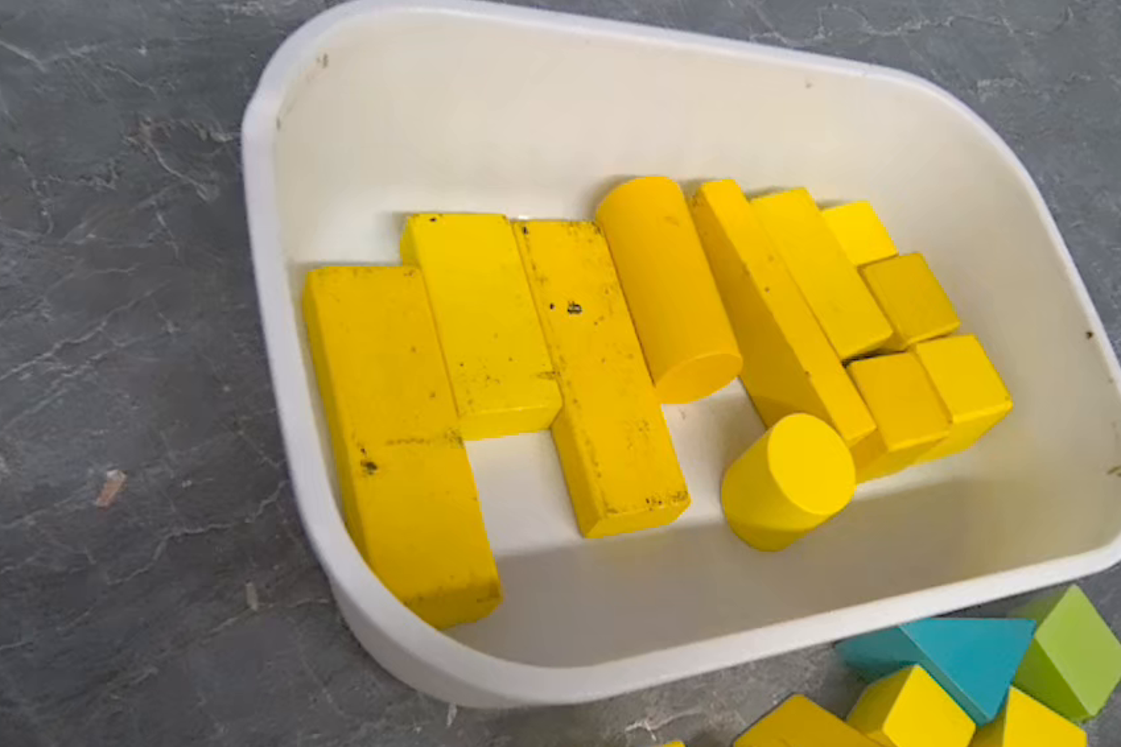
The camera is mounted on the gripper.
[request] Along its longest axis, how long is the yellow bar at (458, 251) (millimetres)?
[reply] 63 mm
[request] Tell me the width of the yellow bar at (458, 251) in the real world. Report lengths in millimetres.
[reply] 27 mm
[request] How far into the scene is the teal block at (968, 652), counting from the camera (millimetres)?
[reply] 257 mm
